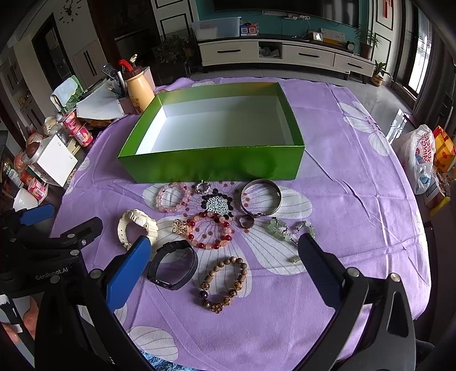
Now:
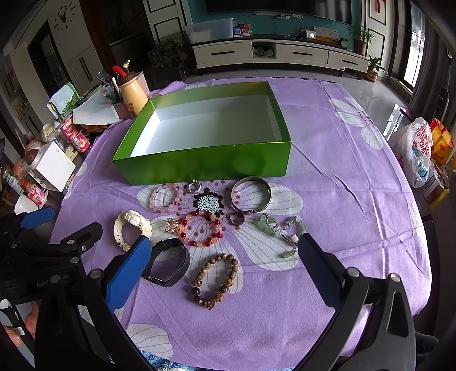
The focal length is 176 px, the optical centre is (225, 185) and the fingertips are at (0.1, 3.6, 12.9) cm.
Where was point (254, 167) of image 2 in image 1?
[264, 169]
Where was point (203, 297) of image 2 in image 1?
[211, 301]
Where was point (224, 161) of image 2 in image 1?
[234, 162]
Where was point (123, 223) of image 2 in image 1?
[127, 222]
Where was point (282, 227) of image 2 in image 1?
[292, 231]
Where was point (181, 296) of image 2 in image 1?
[188, 299]
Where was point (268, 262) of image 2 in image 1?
[277, 266]
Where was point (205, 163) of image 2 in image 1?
[214, 163]
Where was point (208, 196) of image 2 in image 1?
[216, 197]
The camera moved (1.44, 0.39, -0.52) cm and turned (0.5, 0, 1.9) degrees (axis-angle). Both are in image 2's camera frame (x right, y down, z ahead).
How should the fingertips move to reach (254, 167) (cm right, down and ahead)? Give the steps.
Match in image 1: (264, 169)
Lens distortion: too large to triangulate
Estimated depth ~ 25.0 cm
Right of the camera = (x - centre x) * depth / focal length = (254 - 225) * 25.0 / 176 = 4.1 cm
Down from the camera = (y - centre y) * depth / focal length = (167 - 185) * 25.0 / 176 = -2.6 cm
Offset = (right, down, depth) - fingertips = (4.1, -2.6, 25.0) - (0.1, 3.6, 12.9) = (4.0, -6.2, 12.1) cm
Between the fingers? no
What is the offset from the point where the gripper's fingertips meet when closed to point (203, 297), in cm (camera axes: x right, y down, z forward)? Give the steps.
Match in image 1: (211, 301)
Lens distortion: too large to triangulate
Estimated depth ~ 18.5 cm
Right of the camera ~ -2.7 cm
Down from the camera ~ 13.9 cm
Offset = (right, down, depth) - fingertips = (-2.7, 13.9, 18.5) - (0.1, 3.6, 12.9) = (-2.8, 10.3, 5.6) cm
Between the fingers? no
